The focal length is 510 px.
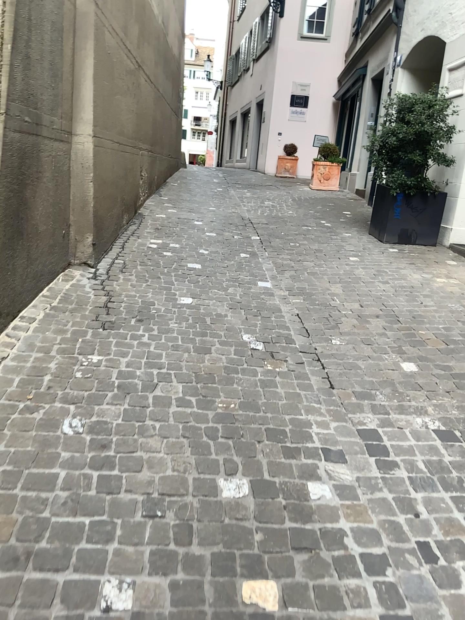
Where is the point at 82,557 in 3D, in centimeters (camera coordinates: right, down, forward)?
(-44, 76, 153)

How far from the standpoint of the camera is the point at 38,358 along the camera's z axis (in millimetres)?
2590

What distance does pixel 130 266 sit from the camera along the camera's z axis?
4250 mm

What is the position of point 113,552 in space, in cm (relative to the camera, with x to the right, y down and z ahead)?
(-36, 76, 156)

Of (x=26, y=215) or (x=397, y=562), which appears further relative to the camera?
(x=26, y=215)

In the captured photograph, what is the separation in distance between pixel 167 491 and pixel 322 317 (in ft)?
6.75

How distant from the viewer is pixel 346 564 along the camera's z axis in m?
1.65

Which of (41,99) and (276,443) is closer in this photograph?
(276,443)

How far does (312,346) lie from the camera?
3.16 metres

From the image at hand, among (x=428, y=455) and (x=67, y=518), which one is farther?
(x=428, y=455)

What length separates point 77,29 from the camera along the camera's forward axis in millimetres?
3559

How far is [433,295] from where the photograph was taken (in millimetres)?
4125

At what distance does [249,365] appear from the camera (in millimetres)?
2824

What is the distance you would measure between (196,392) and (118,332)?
2.47 ft

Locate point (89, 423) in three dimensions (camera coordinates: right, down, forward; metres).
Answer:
(-0.59, 0.50, 2.13)

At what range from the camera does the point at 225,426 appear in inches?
88.8

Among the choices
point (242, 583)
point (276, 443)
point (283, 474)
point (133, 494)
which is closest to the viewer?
point (242, 583)

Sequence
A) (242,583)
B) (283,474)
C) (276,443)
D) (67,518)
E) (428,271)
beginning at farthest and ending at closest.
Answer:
(428,271), (276,443), (283,474), (67,518), (242,583)

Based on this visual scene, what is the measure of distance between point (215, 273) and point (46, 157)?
163cm

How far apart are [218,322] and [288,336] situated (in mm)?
461

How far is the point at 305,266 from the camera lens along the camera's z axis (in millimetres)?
4742

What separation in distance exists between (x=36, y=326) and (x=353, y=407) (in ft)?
5.85

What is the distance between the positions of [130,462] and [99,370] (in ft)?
2.38
